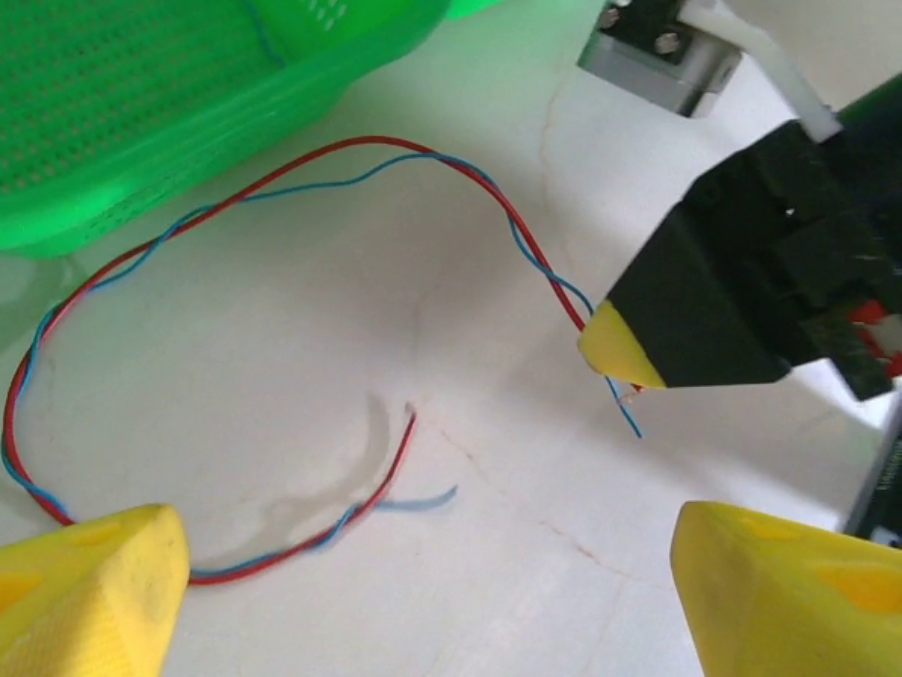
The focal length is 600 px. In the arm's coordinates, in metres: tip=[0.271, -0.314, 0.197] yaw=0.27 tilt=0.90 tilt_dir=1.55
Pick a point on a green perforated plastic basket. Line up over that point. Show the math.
Green perforated plastic basket: pixel (108, 79)
Going straight down, the gripper lands at: (288, 554)
Error right in the image ~ -0.107 m
Error up in the image ~ 0.216 m
Image right, in the arm's axes = (cos(yaw), sin(yaw)) = (cos(0.27), sin(0.27)) = (0.964, 0.267)
Image up, in the arm's axes = (-sin(yaw), cos(yaw)) = (-0.267, 0.964)
Move = error right * image right + error up * image up = -0.107 * (0.964, 0.267) + 0.216 * (-0.267, 0.964) = (-0.161, 0.180) m
Target = tip + move = (0.271, -0.314) + (-0.161, 0.180) = (0.110, -0.134) m
Length of the move = sqrt((-0.161)**2 + 0.180**2) = 0.241 m
Lined up already (within 0.02 m)? 0.241 >= 0.02, so no
